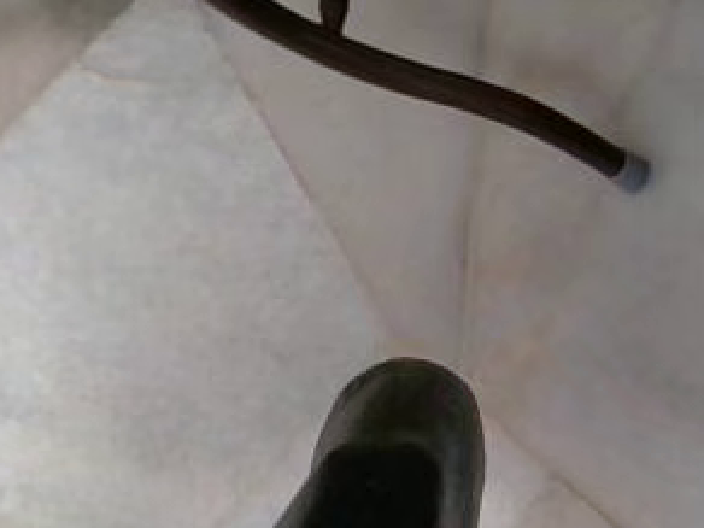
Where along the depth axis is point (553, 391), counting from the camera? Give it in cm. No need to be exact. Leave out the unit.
64

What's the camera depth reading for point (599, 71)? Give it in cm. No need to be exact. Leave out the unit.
70

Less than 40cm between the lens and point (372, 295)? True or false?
false

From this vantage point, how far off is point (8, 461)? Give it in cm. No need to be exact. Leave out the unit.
69

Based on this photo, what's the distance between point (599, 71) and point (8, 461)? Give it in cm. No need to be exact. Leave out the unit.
49

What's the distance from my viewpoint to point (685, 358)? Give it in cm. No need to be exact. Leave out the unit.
63

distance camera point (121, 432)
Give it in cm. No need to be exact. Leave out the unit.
68

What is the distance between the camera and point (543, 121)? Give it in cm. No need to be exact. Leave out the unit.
61

